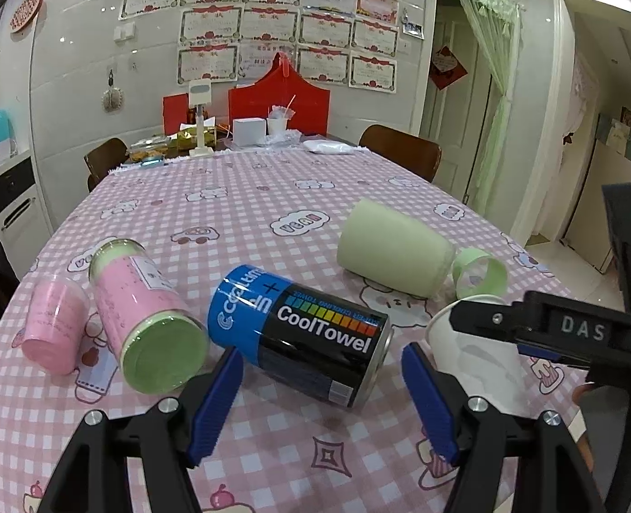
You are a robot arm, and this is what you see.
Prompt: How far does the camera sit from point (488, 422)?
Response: About 5.8 cm.

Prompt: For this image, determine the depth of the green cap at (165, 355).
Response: About 14.9 cm.

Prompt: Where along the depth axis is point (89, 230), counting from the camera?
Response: About 35.1 cm.

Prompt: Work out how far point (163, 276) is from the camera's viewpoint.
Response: About 19.1 cm.

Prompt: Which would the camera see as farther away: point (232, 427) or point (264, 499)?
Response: Point (232, 427).

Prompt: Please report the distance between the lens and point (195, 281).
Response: About 27.1 cm.

